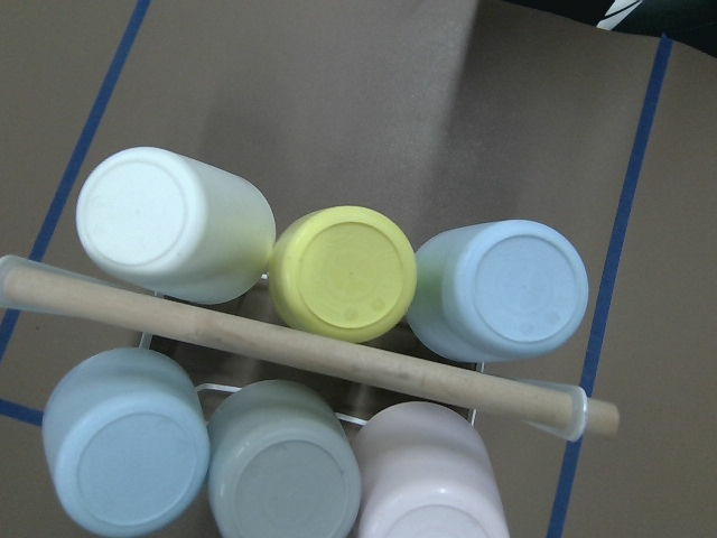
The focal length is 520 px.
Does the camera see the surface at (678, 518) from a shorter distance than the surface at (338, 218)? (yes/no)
no
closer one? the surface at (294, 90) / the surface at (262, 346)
surface at (262, 346)
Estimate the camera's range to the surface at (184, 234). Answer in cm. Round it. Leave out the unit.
21
